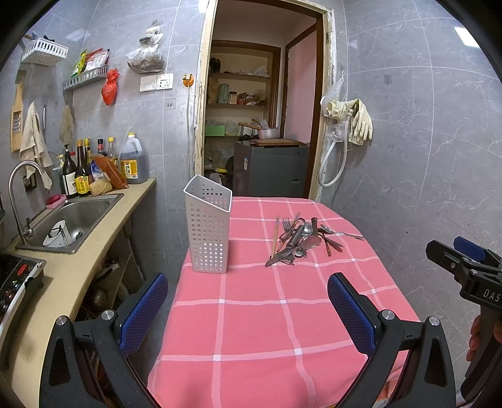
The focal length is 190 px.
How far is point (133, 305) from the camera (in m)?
0.071
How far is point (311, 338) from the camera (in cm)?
23.6
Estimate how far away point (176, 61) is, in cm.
66.1
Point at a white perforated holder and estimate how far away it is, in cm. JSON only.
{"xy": [210, 217], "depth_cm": 31.3}
